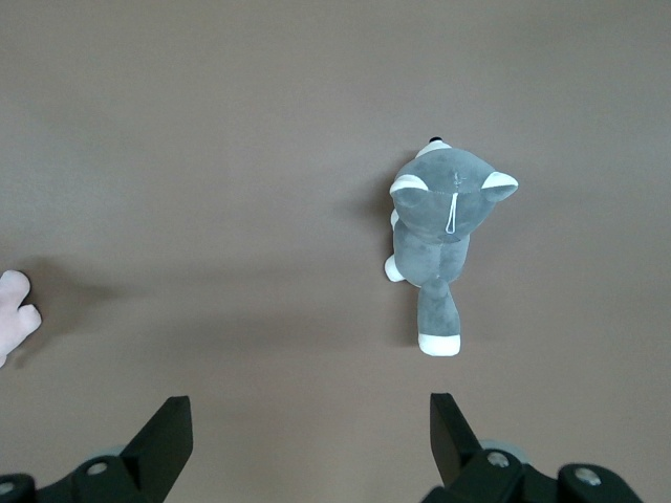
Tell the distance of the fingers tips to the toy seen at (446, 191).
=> 33 centimetres
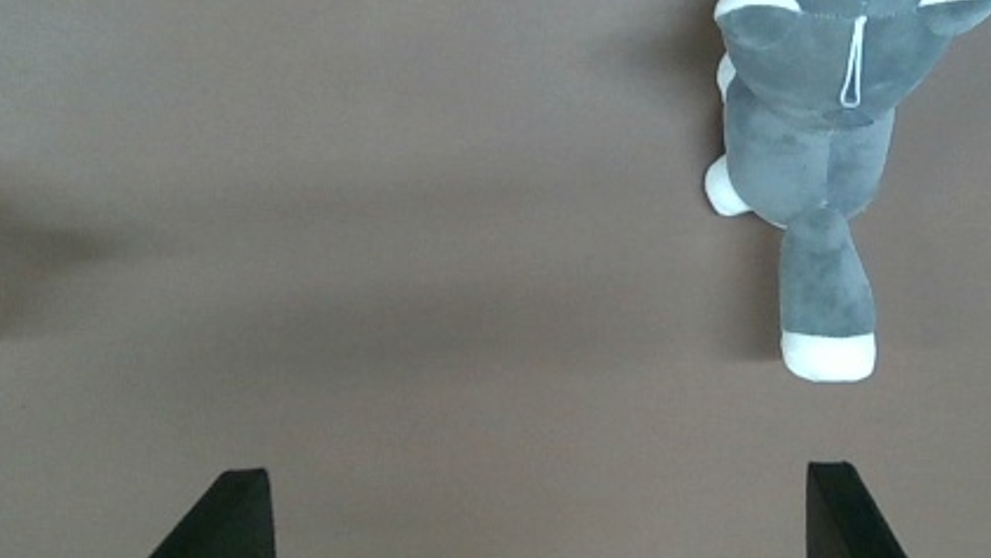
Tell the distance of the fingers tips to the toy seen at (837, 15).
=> 33 centimetres
